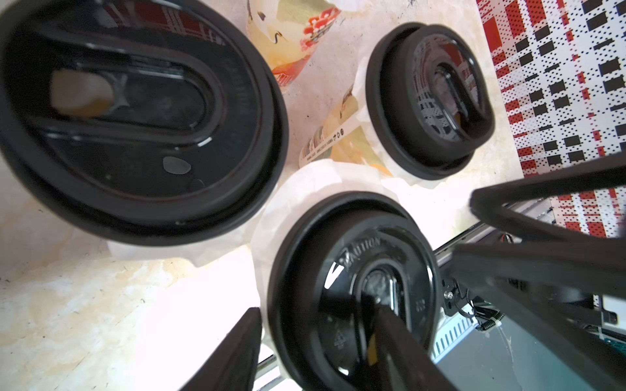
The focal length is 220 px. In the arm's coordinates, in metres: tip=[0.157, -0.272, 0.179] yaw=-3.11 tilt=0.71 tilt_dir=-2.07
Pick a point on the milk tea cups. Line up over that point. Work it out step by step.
Milk tea cups: pixel (339, 145)
Spot straight below the gripper: (316, 317)
Gap right in the image ≈ 0.043 m
Gap up in the image ≈ 0.095 m
Image right, in the arm's axes = (cos(yaw), sin(yaw)) = (cos(-3.11), sin(-3.11)) = (-1.000, -0.032)
Image up, in the arm's axes = (-sin(yaw), cos(yaw)) = (0.032, -1.000)
Move = gap right × image right + gap up × image up = 0.043 × (-1.000, -0.032) + 0.095 × (0.032, -1.000) = (-0.040, -0.096) m
Target = tip + move = (0.157, -0.272) + (-0.040, -0.096) = (0.117, -0.368) m
Distance to move = √((-0.040)² + (-0.096)²) = 0.104 m
Already lined up (within 0.02 m)? 0.104 ≥ 0.02, so no
